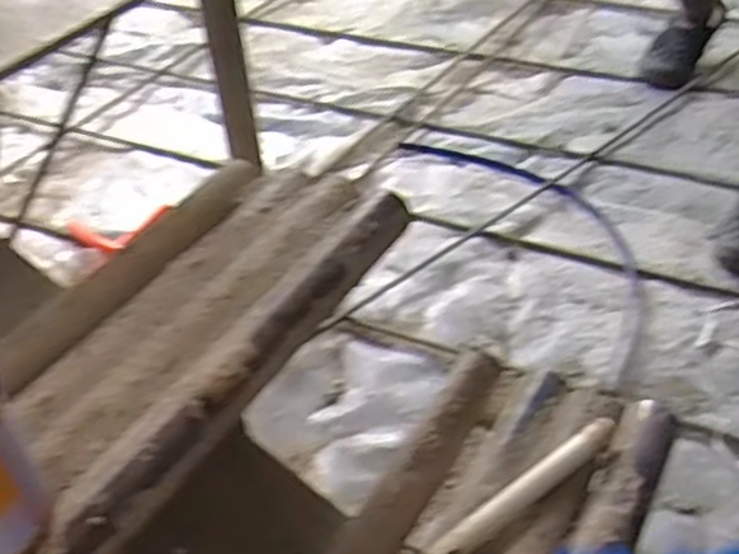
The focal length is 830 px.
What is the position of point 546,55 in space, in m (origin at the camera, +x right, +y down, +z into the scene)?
(0.391, -0.489, 1.842)

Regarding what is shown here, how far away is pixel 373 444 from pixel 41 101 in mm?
1295

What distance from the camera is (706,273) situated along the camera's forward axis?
3.980 feet

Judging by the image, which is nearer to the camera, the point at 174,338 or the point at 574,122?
the point at 174,338

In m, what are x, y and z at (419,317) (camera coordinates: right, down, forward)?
(0.073, 0.058, 1.206)

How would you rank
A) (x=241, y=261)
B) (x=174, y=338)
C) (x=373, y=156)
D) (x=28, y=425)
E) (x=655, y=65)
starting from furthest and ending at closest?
(x=655, y=65)
(x=373, y=156)
(x=241, y=261)
(x=174, y=338)
(x=28, y=425)

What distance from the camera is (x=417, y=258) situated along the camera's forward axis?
1321mm

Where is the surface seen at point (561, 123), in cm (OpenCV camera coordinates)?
(35.8, -28.4, 154.9)

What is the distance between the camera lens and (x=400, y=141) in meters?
1.583

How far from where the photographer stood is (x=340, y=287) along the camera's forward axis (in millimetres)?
654

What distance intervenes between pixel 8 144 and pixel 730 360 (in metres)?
1.524

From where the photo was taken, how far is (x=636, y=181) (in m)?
1.401

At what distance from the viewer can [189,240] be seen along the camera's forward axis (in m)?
0.707

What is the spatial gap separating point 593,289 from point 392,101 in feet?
2.256

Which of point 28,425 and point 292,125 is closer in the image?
point 28,425

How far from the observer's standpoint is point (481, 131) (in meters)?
1.620

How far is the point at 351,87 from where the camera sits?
180.6 cm

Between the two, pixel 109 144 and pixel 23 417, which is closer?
pixel 23 417

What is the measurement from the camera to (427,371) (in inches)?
44.62

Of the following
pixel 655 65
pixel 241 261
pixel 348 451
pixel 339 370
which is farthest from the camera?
pixel 655 65

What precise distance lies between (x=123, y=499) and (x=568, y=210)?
3.391 ft

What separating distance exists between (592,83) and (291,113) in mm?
621

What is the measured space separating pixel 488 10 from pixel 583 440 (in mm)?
1594
